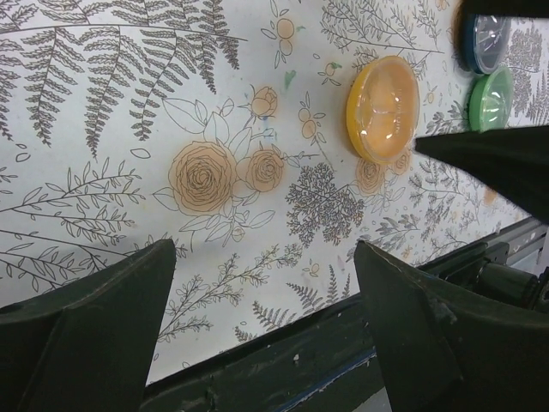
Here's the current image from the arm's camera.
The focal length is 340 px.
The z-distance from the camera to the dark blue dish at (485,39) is 30.8 cm.
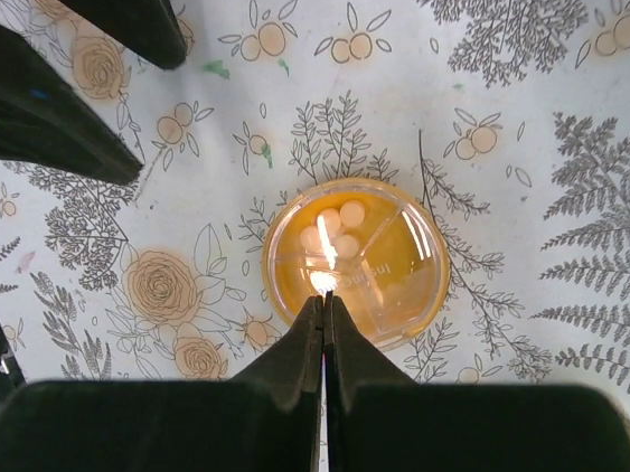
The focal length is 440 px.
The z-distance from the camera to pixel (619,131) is 16.1 cm.
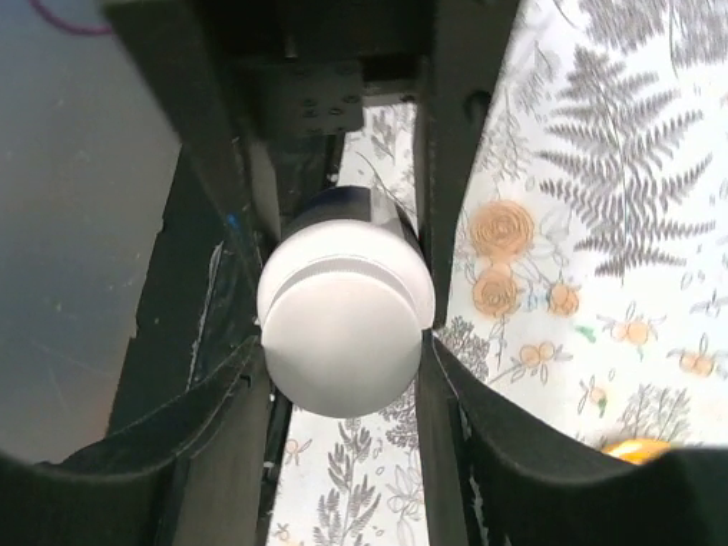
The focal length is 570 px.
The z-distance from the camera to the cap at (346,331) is 13.3 cm.
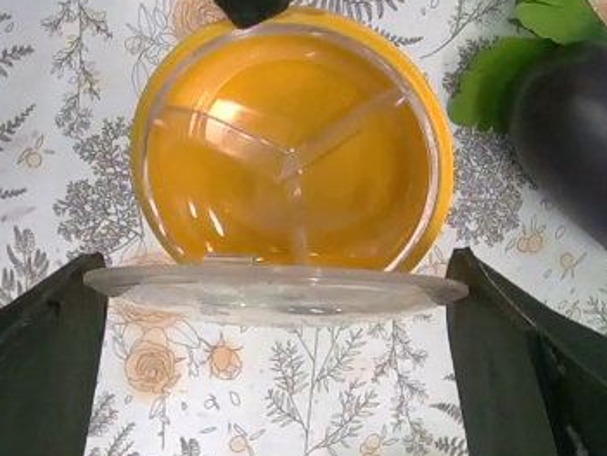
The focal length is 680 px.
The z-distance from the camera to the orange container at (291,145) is 17.9 cm.
